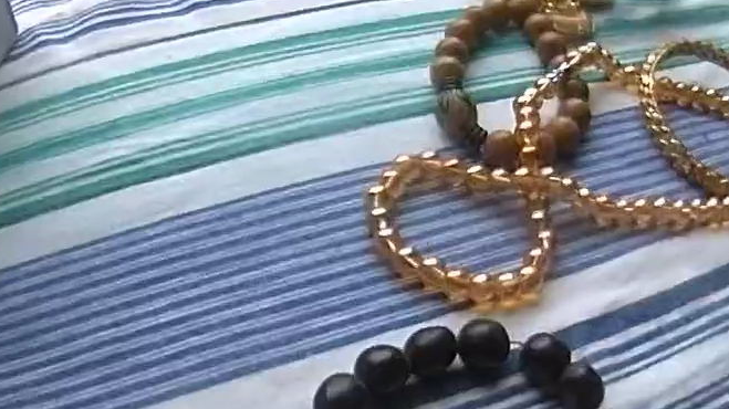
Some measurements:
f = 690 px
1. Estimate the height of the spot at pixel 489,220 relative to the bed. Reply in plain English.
It's 0 mm up.
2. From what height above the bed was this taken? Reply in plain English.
It's 151 mm up.
